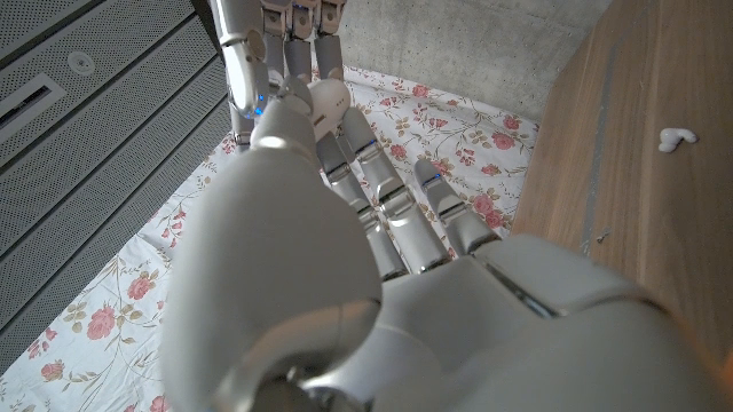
Question: What is the depth separation between the spot at pixel (x=663, y=68) and the spot at pixel (x=624, y=87), the farther of the two?
[1] 7cm
[2] 2cm
[3] 3cm
[4] 14cm
Answer: 1

Question: What's the range from the camera to the spot at pixel (x=79, y=242)?
[1] 115cm
[2] 79cm
Answer: 1

Question: Camera-to-spot at pixel (x=466, y=85) range?
[1] 91cm
[2] 57cm
Answer: 1

Question: Please tell me the depth of the spot at pixel (x=608, y=124) as seen from the camera.
[1] 64cm
[2] 40cm
Answer: 2

Question: Say the depth of the spot at pixel (x=594, y=179).
[1] 38cm
[2] 17cm
[3] 56cm
[4] 25cm
Answer: 1

